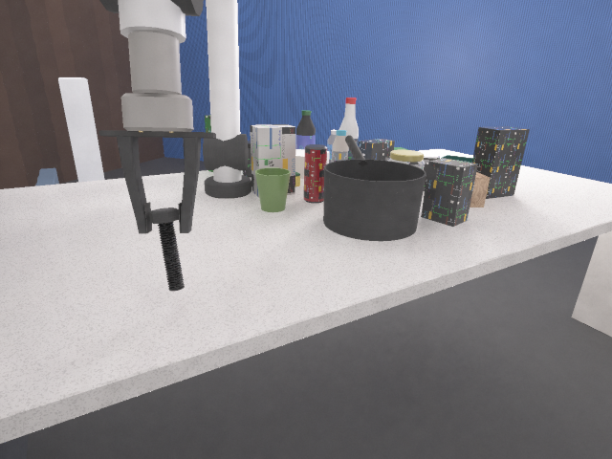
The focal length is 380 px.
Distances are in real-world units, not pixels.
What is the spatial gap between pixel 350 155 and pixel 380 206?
51.1 centimetres

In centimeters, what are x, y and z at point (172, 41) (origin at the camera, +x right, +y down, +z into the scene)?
(-14.8, -20.9, 42.1)

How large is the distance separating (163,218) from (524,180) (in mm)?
1144

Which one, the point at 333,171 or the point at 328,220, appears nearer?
the point at 328,220

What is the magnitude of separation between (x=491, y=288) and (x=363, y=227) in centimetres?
165.8

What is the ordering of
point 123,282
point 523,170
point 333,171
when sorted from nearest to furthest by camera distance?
point 123,282 < point 333,171 < point 523,170

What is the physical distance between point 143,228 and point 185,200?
0.203 ft

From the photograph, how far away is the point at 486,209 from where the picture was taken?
0.904 metres

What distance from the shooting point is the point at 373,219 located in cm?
69.4

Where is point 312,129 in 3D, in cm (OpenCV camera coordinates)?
(2.0, -32.1, 121.7)

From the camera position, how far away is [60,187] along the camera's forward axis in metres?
0.985

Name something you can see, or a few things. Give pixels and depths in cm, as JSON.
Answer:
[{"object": "box", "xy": [500, 158], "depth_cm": 95.7}, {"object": "cup", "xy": [273, 188], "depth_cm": 81.9}, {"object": "can", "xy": [315, 172], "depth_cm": 88.6}]

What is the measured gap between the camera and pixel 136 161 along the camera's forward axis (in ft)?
1.484

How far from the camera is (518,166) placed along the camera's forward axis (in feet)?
3.262

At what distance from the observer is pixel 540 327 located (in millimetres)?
1737

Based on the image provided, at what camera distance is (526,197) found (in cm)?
101.3

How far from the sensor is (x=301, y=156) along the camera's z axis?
1.115 m

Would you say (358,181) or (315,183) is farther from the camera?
(315,183)
